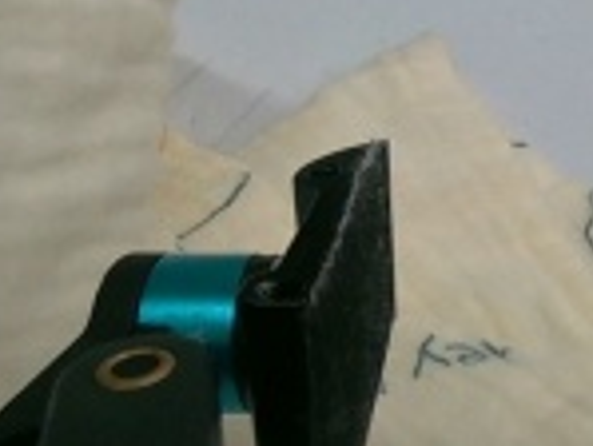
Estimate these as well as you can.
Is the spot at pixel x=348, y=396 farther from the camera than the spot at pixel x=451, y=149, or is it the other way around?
The spot at pixel x=451, y=149

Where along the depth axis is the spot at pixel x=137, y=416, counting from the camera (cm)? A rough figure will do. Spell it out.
Seven centimetres

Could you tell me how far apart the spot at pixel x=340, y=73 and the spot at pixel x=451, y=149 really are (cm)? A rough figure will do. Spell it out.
Five centimetres

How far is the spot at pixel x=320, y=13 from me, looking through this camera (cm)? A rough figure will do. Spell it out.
Twenty-six centimetres

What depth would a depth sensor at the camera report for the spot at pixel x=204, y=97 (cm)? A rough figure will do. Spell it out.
Twenty-four centimetres

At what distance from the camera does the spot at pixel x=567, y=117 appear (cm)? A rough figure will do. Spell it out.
Twenty-three centimetres

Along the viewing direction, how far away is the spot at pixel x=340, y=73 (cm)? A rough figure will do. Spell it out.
Twenty-four centimetres

